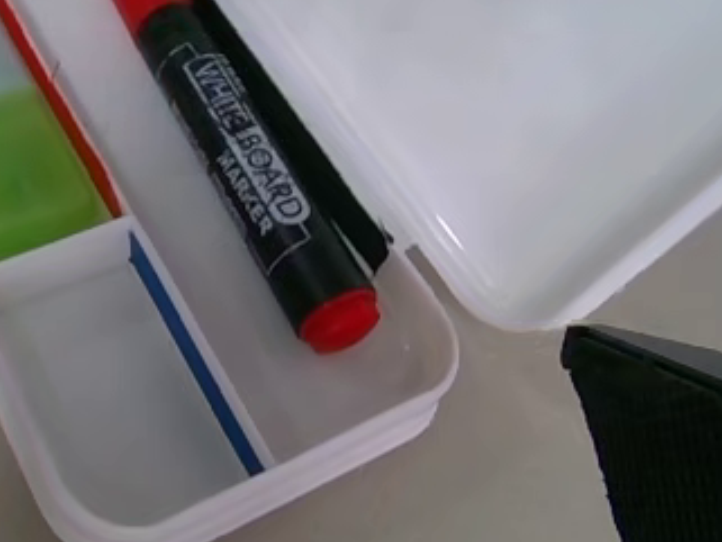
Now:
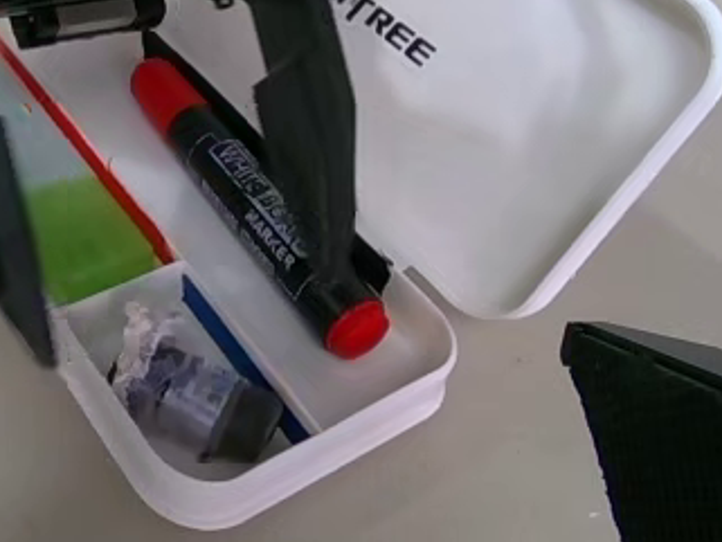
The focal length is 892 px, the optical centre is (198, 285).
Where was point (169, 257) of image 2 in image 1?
[117, 209]
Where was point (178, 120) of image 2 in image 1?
[153, 20]
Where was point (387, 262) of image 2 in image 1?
[387, 237]
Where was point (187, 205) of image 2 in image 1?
[148, 138]
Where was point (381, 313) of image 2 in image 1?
[371, 305]
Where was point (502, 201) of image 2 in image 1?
[543, 179]
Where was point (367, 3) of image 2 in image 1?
out of view
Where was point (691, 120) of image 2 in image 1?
out of view
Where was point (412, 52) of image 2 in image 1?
out of view
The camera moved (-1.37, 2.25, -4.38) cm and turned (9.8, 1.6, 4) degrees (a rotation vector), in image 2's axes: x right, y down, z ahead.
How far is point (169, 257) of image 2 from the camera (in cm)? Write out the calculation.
In image 1: (117, 209)
Lens distortion: small
Corrected for the turn = (117, 209) rotated by (-9.8, -1.6, -4) degrees = (92, 369)
Shift in y = 369 − 257 = 112 px
Pixels from centre = 369 − 285 = 84 px
Depth = (focal length × move down − pixels from centre × move ahead) / shift = (892 × 2.25 − 84 × (-4.38)) / 112 = (2007 − (-367.92)) / 112 = 2374.92 / 112 = 21.2 cm
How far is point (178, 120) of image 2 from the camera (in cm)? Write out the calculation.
In image 1: (153, 20)
Lens distortion: small
Corrected for the turn = (153, 20) rotated by (-9.8, -1.6, -4) degrees = (117, 183)
Shift in y = 183 − 120 = 63 px
Pixels from centre = 183 − 285 = -102 px
Depth = (focal length × move down − pixels from centre × move ahead) / shift = (892 × 2.25 − (-102) × (-4.38)) / 63 = (2007 − 446.76) / 63 = 1560.24 / 63 = 24.8 cm
